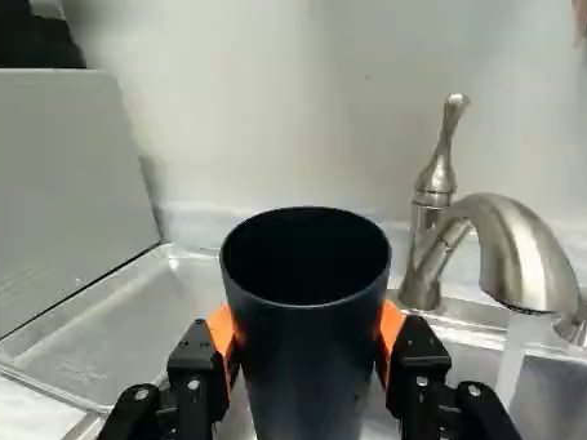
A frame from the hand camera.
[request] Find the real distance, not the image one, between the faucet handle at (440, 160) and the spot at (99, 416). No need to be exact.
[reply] 46 centimeters
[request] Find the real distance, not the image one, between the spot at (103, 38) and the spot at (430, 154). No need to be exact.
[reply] 58 centimeters
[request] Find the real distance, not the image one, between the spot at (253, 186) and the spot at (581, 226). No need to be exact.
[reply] 51 centimeters
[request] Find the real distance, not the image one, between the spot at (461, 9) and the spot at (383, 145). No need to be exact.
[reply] 18 centimeters
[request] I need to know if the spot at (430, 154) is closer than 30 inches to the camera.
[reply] Yes
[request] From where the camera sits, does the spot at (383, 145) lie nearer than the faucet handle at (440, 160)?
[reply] No
